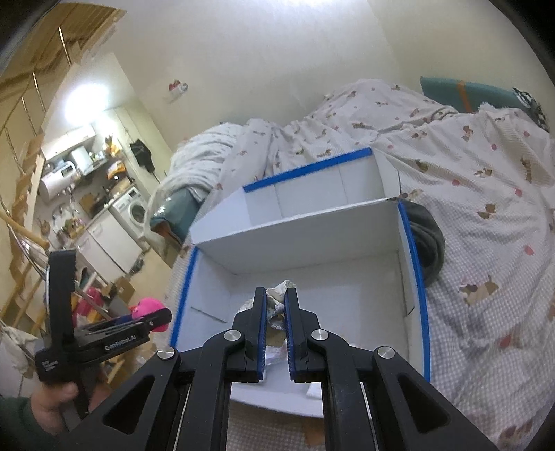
| camera-to-spot at pixel [436, 346] distance | 8 inches |
| lens-to-spot at pixel [125, 248] distance | 92 inches |
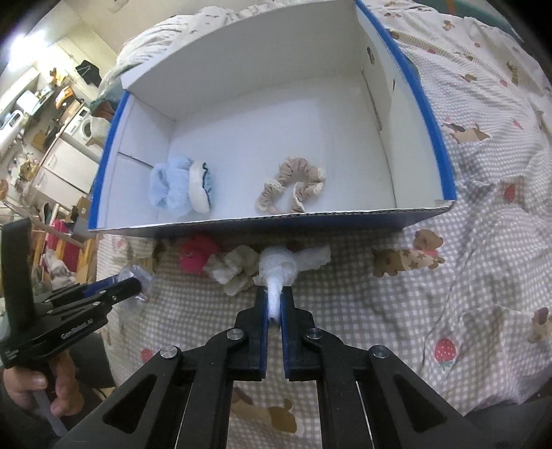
| camera-to-spot at pixel [219, 216] distance | 10 inches |
| lens-to-spot at pixel [422, 151] distance | 4 inches |
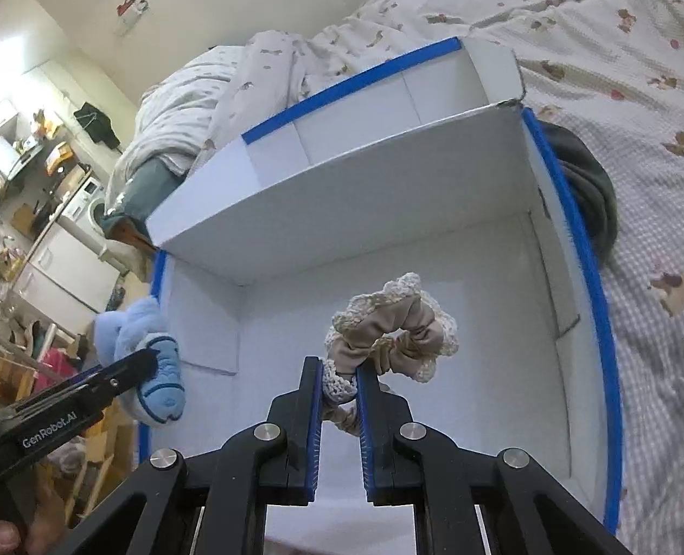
| camera-to-spot at pixel [356, 468] distance | 10 inches |
| lens-to-spot at pixel [611, 147] distance | 10 inches |
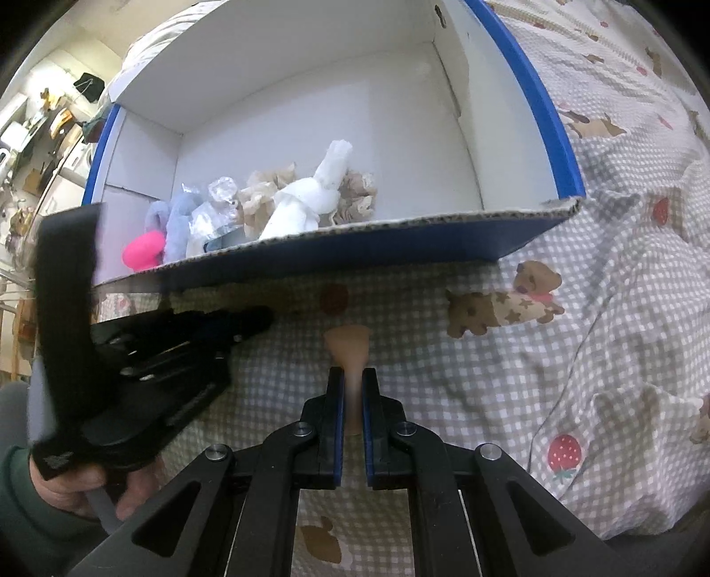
| camera-to-spot at pixel [148, 229] distance | 8 inches |
| lens-to-spot at pixel [362, 355] distance | 5 inches |
